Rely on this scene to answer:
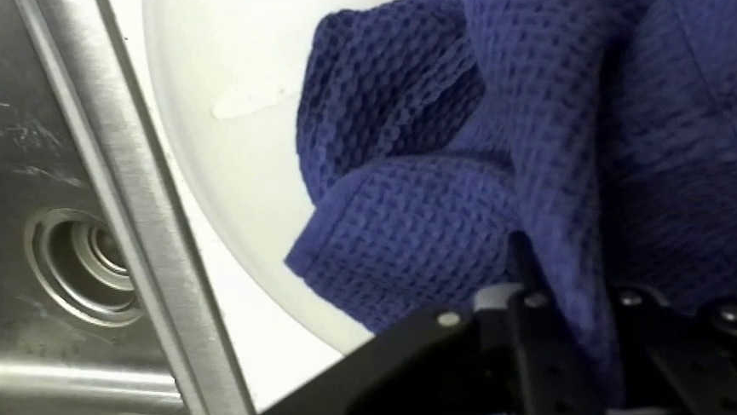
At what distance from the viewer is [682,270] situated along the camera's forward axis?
14.7 cm

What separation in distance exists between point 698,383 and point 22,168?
554 millimetres

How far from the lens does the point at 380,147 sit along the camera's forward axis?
0.192 meters

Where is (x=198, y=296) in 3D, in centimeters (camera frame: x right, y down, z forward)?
(-8.8, 4.6, 33.7)

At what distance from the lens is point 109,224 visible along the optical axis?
33.9 centimetres

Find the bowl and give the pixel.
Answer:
[224, 164]

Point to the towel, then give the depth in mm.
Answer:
(538,103), 129 mm

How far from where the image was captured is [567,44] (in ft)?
0.428

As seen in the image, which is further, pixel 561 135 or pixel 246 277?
pixel 246 277

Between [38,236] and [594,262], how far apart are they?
562 mm

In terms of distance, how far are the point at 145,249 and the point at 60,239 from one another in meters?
0.289

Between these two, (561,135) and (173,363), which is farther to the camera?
(173,363)

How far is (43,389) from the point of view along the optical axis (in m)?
0.615

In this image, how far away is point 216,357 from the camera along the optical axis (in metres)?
0.356

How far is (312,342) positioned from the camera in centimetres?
33.0

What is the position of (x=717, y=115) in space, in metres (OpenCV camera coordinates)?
(0.079, -0.021, 0.134)

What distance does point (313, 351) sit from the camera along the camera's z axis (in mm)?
333

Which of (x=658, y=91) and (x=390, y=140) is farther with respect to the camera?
(x=390, y=140)

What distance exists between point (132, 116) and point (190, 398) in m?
0.176
